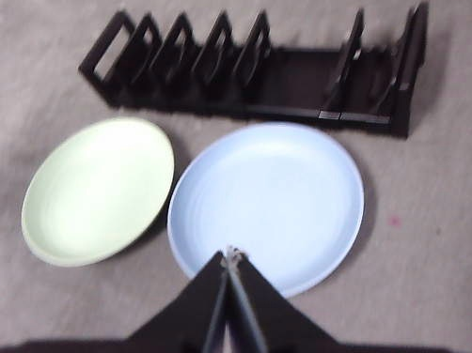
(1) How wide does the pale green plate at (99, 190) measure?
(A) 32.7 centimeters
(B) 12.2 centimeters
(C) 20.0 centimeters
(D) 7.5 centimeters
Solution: (C)
